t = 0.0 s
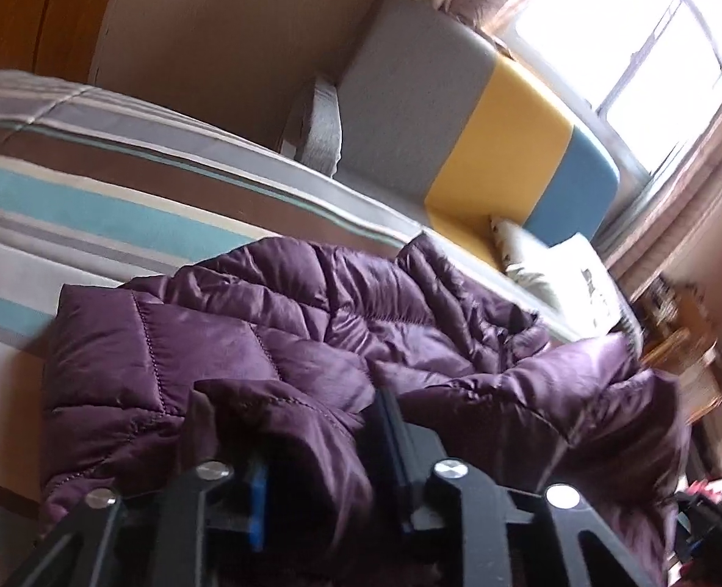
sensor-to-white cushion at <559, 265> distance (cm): 89.9
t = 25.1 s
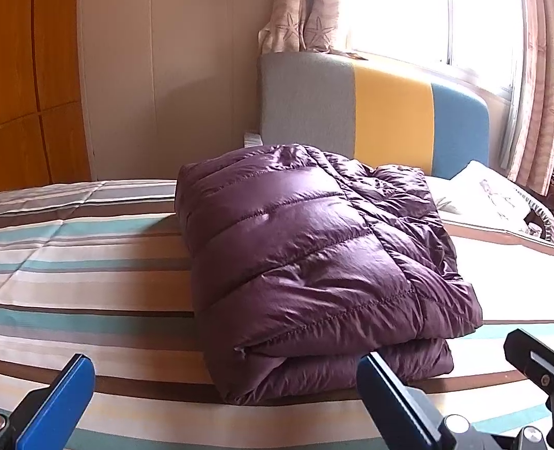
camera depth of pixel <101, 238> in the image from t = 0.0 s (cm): 19.2
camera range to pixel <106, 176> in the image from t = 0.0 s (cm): 22.8
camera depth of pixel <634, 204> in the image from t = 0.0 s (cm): 142.8
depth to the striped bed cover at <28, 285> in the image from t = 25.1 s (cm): 28.1
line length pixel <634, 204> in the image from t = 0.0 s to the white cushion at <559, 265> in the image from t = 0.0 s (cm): 102.4
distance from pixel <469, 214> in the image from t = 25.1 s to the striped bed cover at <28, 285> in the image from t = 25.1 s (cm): 105.3
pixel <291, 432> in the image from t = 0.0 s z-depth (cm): 9.0
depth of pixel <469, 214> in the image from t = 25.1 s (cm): 85.3
